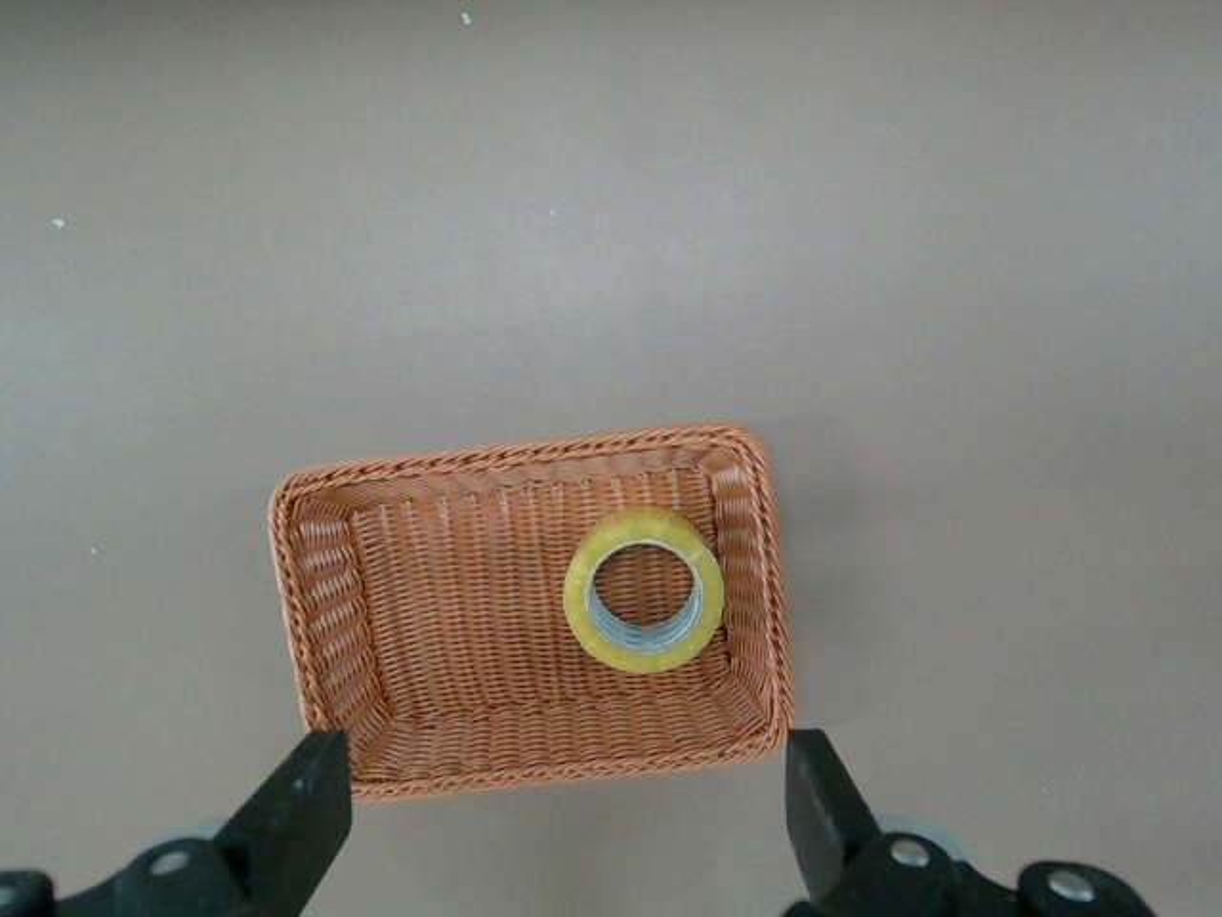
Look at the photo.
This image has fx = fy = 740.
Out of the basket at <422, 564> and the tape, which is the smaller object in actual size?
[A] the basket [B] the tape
[B]

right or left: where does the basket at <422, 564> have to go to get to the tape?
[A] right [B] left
[A]

